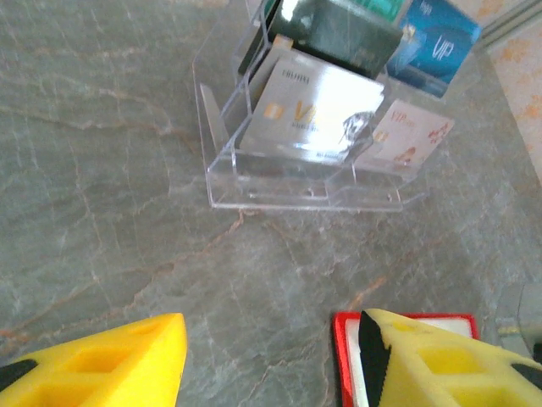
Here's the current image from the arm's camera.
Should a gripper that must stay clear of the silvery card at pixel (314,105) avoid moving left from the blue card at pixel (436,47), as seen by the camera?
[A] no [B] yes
B
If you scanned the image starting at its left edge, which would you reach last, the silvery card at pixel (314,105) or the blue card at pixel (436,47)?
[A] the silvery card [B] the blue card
B
